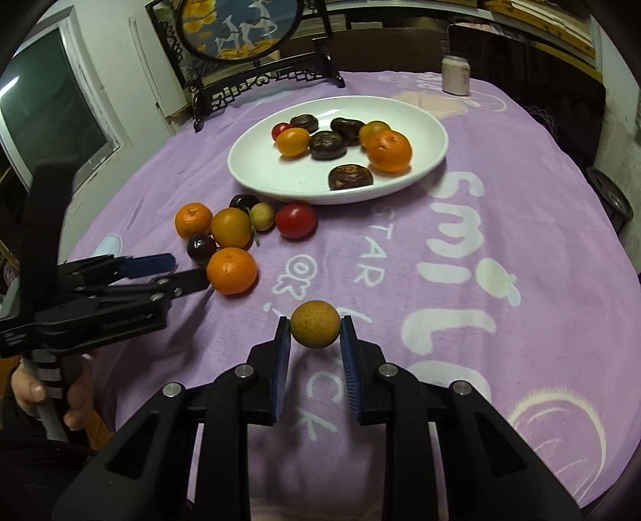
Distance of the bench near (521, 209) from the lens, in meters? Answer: Maybe 0.174 m.
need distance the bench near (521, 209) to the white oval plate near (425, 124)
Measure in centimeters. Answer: About 15.4 cm apart.
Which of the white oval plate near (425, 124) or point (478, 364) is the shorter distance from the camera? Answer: Point (478, 364), I think.
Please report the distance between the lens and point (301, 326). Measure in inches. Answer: The depth is 4.4 in.
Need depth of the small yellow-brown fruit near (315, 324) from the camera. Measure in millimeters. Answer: Roughly 109 mm.
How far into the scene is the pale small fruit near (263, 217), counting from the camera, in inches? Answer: The depth is 8.2 in.
